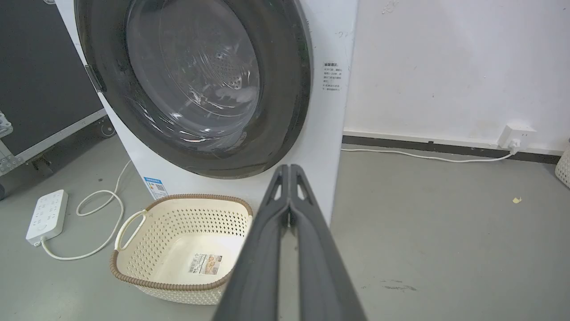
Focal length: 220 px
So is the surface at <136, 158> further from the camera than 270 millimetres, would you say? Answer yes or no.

Yes.

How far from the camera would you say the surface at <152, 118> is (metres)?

0.508

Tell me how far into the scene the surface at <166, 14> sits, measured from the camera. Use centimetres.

40.3

